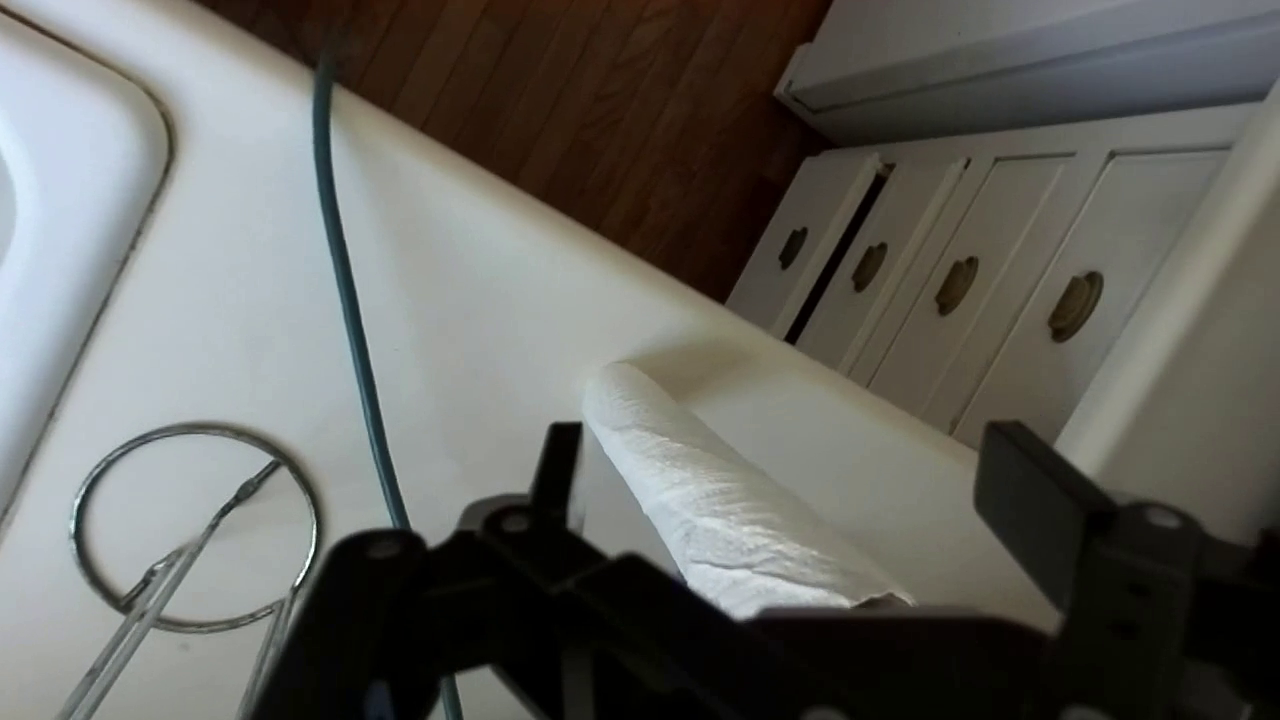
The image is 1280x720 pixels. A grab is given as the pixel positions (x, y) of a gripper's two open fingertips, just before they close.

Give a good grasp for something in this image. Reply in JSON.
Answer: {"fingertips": [[330, 321], [386, 313]]}

